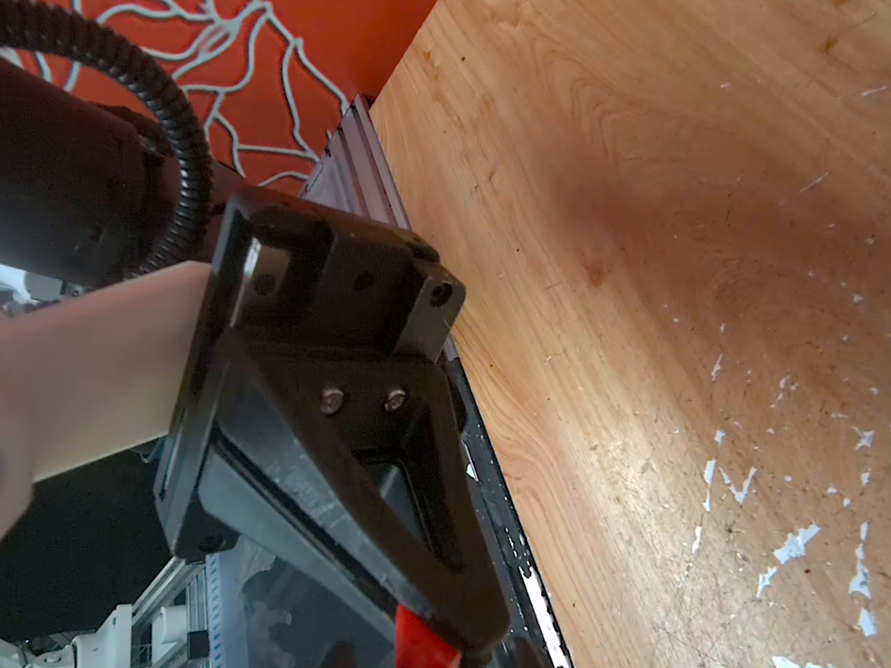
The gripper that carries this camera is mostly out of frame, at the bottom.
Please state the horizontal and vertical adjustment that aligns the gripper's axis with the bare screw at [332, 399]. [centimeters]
2.5cm left, then 2.7cm up.
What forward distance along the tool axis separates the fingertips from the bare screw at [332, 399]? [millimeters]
Roughly 49mm.
